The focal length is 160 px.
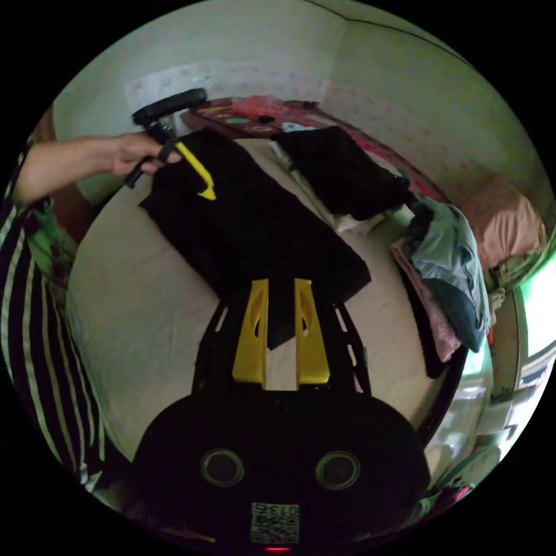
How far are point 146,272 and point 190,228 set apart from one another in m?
0.11

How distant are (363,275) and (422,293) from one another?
0.18m

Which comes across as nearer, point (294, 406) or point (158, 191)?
point (294, 406)

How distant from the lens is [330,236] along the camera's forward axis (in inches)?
11.64

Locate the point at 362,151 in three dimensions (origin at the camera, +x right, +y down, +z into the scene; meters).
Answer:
(0.238, -0.376, 0.344)

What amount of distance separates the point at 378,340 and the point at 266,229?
0.945ft

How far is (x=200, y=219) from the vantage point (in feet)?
0.89

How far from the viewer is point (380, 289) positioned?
0.30 metres

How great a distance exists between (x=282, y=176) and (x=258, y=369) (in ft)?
1.52

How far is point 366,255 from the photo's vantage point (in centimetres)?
33.2

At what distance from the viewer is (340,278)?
10.30 inches

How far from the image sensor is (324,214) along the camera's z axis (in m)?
0.35

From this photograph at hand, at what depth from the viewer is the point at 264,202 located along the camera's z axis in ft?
1.02

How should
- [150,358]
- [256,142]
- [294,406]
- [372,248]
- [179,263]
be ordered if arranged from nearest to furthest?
[294,406], [150,358], [179,263], [372,248], [256,142]

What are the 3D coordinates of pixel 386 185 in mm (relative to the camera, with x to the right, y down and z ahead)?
(275, -250, 322)

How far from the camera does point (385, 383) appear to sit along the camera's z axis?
22.7 centimetres

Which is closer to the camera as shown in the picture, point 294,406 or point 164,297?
point 294,406

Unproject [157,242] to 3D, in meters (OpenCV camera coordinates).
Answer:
(-0.237, -0.078, 0.263)

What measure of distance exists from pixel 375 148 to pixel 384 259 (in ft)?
5.18

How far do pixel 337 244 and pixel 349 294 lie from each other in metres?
0.10

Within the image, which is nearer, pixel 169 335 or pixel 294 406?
pixel 294 406

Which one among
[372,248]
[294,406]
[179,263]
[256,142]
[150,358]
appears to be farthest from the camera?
[256,142]

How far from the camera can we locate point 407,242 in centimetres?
28.3
